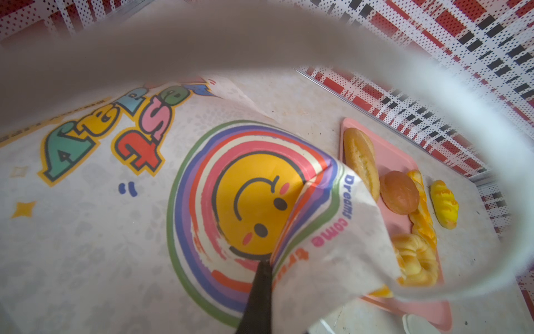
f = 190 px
Suppose a robot drags the yellow loaf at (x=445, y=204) a little to the left. Relative to the image, is that toward the centre or away from the centre?
Toward the centre
If we cropped this photo down to only its right half, would the round brown bun still be in it?
Yes
